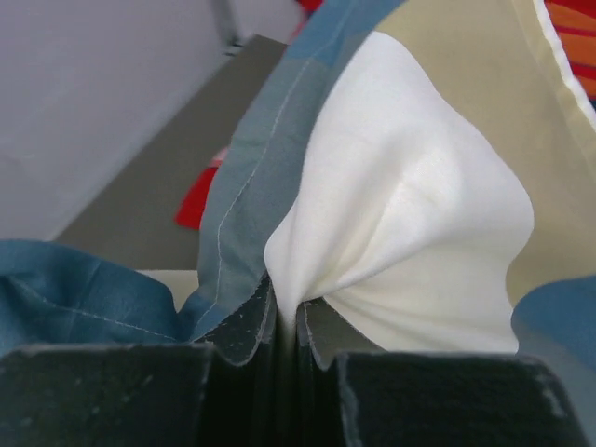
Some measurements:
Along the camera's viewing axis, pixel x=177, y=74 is 27 inches out.
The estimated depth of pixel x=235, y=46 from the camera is 30 inches.
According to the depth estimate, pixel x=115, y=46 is 22 inches from the camera.
